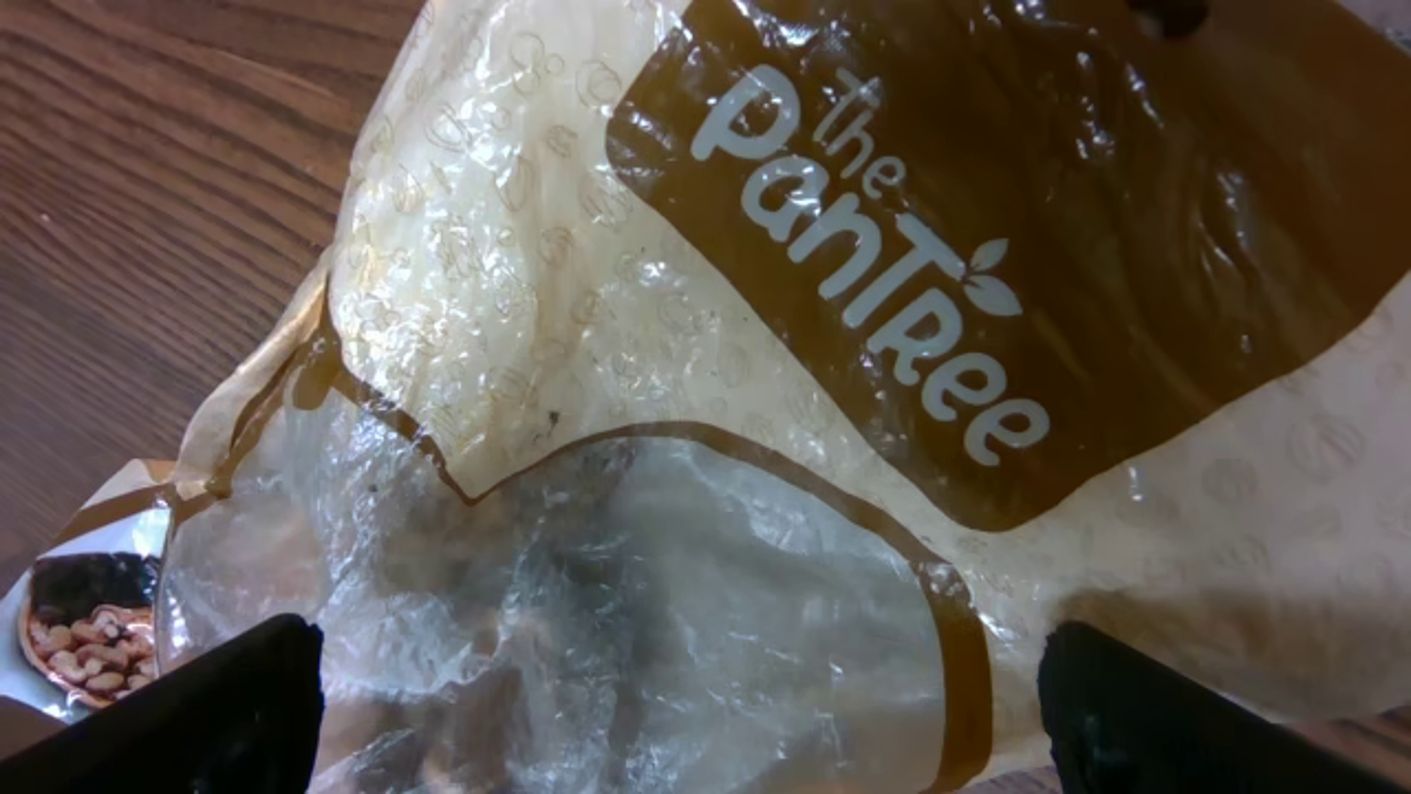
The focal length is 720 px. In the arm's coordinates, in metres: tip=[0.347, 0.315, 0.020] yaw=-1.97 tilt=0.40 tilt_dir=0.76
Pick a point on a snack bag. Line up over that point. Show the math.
Snack bag: at (545, 440)
Going straight down, the gripper lands at: (711, 635)
Gap right in the image ≈ -0.025 m
Gap up in the image ≈ 0.026 m
Image right, in the arm's axes = (cos(yaw), sin(yaw)) = (cos(-1.97), sin(-1.97)) = (-0.389, -0.921)
Image up, in the arm's axes = (-sin(yaw), cos(yaw)) = (0.921, -0.389)
Move = gap right × image right + gap up × image up = -0.025 × (-0.389, -0.921) + 0.026 × (0.921, -0.389) = (0.034, 0.013) m
New position = tip + move = (0.347, 0.315) + (0.034, 0.013) = (0.381, 0.328) m
Distance to move = √(0.034² + 0.013²) = 0.036 m
Lined up before moving (within 0.02 m)? 0.036 ≥ 0.02, so no
